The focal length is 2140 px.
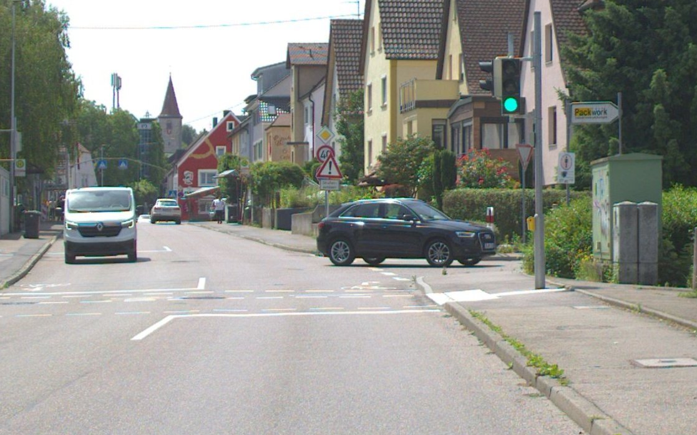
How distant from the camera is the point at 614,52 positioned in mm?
57952

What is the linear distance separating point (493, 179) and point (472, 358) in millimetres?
46763

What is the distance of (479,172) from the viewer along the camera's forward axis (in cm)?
6727

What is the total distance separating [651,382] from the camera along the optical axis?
51.5ft

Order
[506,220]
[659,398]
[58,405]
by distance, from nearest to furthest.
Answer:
[659,398], [58,405], [506,220]

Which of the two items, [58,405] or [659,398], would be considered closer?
[659,398]

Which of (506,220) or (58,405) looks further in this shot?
(506,220)

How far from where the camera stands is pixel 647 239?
1390 inches

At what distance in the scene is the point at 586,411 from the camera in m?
14.2

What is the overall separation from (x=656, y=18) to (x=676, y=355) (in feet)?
134

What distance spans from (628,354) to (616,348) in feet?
2.51

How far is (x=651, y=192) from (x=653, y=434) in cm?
2437

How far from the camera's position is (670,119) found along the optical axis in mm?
57921

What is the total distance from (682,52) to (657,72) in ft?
3.03

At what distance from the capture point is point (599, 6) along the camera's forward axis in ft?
234

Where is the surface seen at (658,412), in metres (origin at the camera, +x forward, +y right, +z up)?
(13.48, 1.96, -1.23)

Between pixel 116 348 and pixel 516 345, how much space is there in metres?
4.53

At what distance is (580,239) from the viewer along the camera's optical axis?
1576 inches

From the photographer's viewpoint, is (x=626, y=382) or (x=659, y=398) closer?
(x=659, y=398)

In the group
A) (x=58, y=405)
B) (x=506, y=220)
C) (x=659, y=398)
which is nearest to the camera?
(x=659, y=398)

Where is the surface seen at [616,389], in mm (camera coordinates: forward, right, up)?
(15177, 1907, -1218)

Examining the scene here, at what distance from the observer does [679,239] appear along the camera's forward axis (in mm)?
36130

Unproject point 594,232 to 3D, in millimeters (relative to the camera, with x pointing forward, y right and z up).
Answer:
(40166, 4621, -274)
